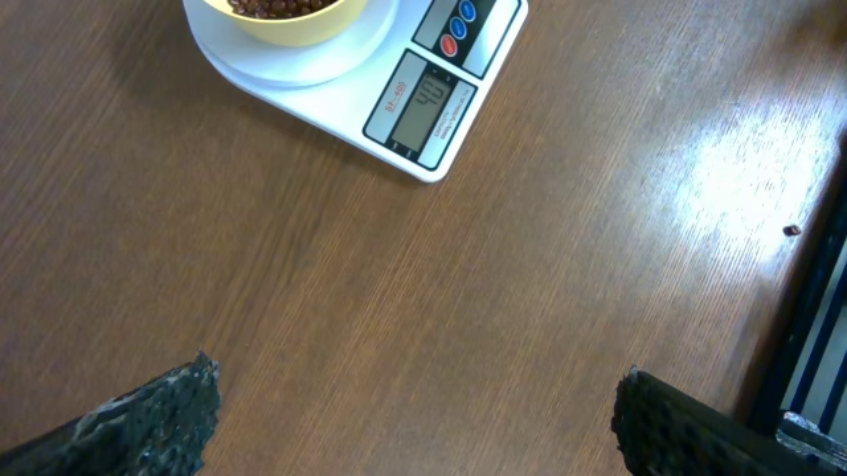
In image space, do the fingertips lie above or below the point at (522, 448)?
The fingertips appear above the point at (522, 448) in the shot.
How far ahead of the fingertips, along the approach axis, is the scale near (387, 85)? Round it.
Roughly 9 inches.
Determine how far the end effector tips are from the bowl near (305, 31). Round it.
I'd put it at 9 inches.
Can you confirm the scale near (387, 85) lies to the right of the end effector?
No.
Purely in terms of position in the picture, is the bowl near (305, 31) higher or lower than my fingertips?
The bowl near (305, 31) is higher in the picture.
